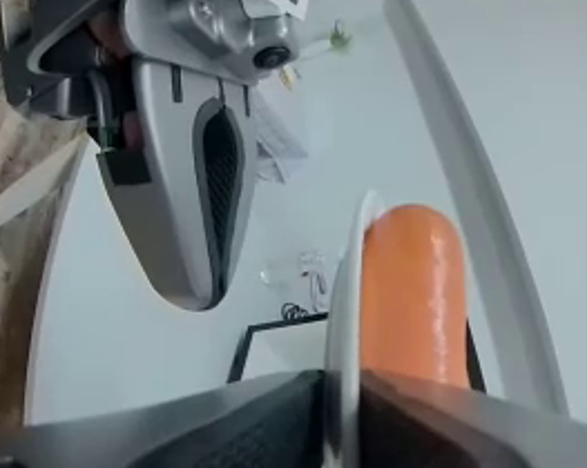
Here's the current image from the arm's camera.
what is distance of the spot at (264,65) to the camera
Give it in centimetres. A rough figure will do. The spot at (264,65) sits about 15 cm away.
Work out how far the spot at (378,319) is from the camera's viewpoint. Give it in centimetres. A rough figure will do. I'd say 12 cm.
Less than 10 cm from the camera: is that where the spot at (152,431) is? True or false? true
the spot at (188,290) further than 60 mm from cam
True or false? true
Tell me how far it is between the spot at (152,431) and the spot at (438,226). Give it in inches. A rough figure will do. My estimate is 5 in.
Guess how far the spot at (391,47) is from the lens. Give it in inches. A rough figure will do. Somewhere near 65 in.
